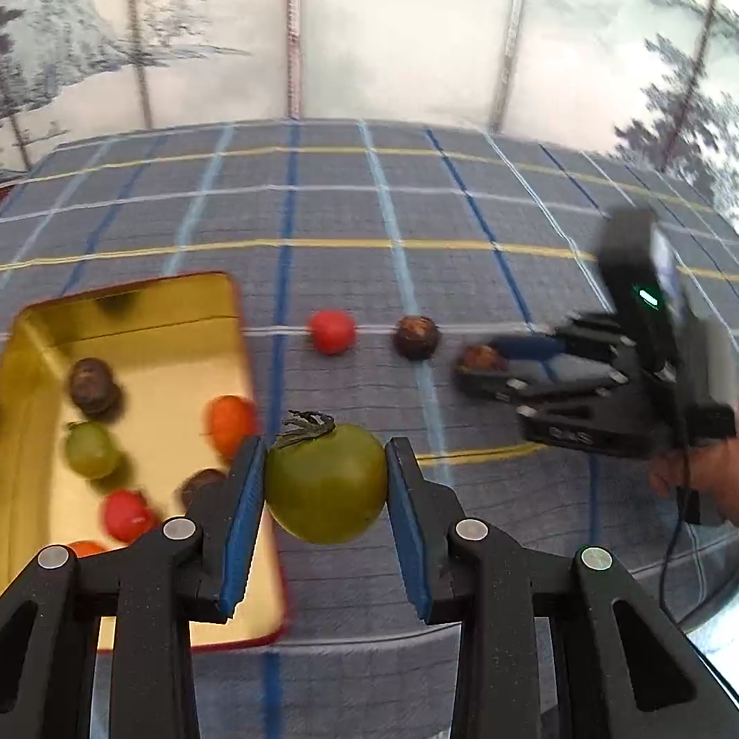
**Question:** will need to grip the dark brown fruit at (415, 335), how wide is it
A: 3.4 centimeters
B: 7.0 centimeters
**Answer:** A

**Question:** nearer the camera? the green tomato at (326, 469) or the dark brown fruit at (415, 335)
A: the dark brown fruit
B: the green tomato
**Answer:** B

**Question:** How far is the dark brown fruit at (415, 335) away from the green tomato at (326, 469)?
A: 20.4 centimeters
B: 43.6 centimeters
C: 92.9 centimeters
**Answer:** A

